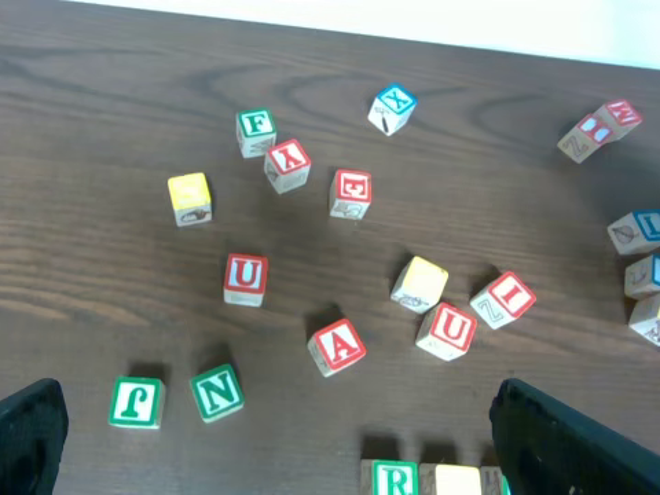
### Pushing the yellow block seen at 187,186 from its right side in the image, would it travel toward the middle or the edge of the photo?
The edge.

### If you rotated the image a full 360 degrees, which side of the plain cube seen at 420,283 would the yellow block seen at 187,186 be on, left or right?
Left.

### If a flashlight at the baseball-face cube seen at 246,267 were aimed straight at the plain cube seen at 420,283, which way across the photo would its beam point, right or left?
Right.

